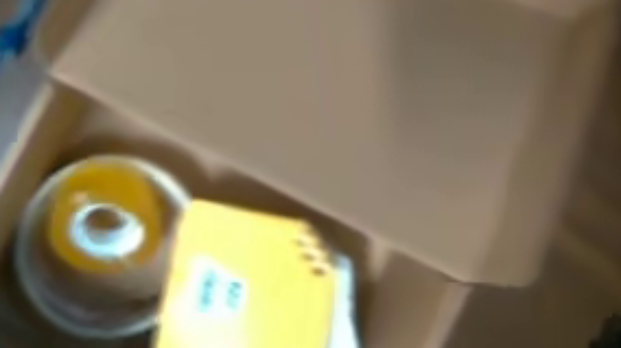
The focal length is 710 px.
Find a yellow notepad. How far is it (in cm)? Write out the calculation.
Position in the image: (250, 283)
Edge pixels: (167, 282), (330, 315)
Size in pixels = √((330 - 167)² + (315 - 282)²) = 166 px
Actual size ≈ 7.8 cm
Depth = focal length · actual size / size in pixels = 710 · 7.8 / 166 = 33.4 cm
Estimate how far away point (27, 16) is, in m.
0.367
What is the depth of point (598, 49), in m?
0.293
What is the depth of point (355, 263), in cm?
38.7
